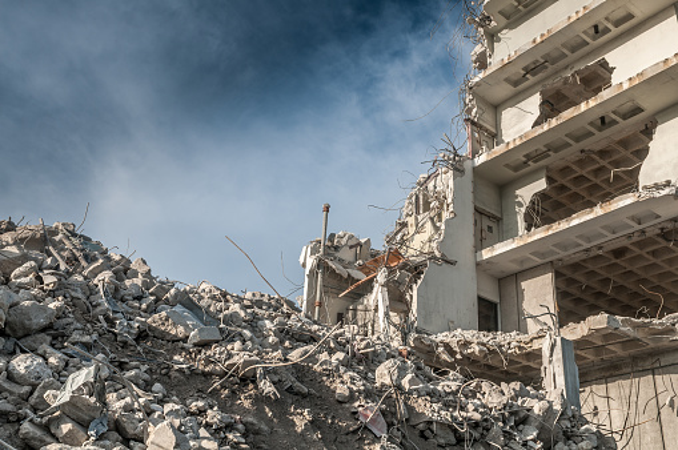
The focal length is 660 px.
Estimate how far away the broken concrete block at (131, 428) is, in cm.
553.1
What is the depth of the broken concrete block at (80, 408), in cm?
543.4
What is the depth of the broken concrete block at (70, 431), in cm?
529.3
